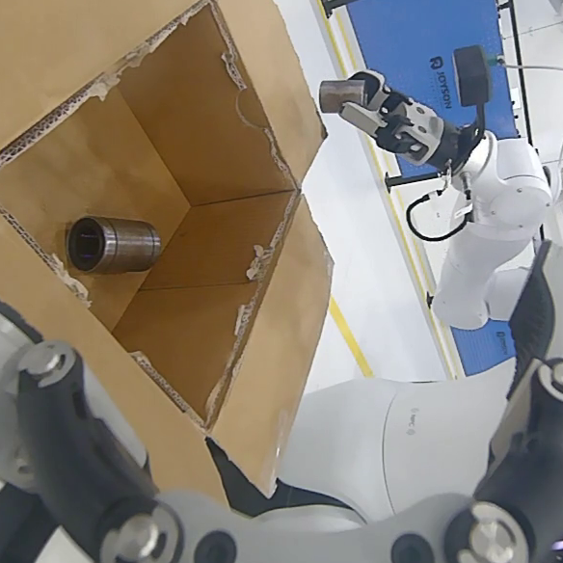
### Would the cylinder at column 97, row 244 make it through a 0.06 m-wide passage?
yep

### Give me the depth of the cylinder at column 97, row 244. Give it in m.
roughly 0.413 m

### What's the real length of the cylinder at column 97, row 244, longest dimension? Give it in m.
roughly 0.083 m

